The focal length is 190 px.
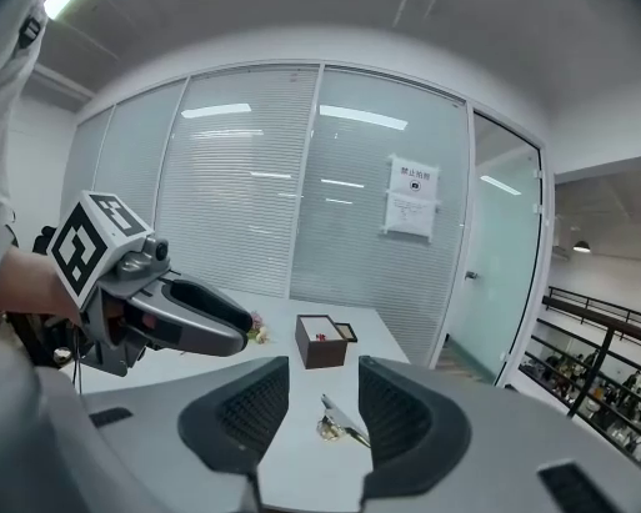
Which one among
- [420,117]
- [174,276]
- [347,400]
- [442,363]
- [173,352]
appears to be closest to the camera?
[174,276]

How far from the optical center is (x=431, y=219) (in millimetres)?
1076

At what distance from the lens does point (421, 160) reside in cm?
106.1

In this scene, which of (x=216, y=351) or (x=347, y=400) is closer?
(x=216, y=351)

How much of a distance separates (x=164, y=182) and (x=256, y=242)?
90.6 centimetres

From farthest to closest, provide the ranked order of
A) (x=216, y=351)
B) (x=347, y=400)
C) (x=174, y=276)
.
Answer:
(x=347, y=400) > (x=174, y=276) > (x=216, y=351)

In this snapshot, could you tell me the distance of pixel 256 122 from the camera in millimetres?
1085

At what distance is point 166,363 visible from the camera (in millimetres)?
402

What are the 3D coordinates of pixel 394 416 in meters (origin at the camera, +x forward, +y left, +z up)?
(0.070, -0.036, -0.077)

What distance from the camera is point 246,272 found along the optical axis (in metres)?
1.163

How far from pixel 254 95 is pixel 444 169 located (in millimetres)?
1386

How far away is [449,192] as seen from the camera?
1.070m

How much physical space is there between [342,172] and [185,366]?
1.177 meters

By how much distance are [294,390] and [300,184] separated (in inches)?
40.84

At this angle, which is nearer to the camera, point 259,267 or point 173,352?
point 173,352

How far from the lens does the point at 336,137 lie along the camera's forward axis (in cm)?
107.4

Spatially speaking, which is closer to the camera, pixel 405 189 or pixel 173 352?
pixel 173 352

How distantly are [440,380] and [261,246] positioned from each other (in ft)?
3.817

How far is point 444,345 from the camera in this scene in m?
2.144

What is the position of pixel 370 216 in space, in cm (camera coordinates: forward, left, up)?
(110.8, -30.0, 24.2)

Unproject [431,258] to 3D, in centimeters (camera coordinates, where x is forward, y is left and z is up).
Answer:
(111.4, -71.6, -1.1)

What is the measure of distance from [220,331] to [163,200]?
5.153 feet

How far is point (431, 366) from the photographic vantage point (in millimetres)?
1169
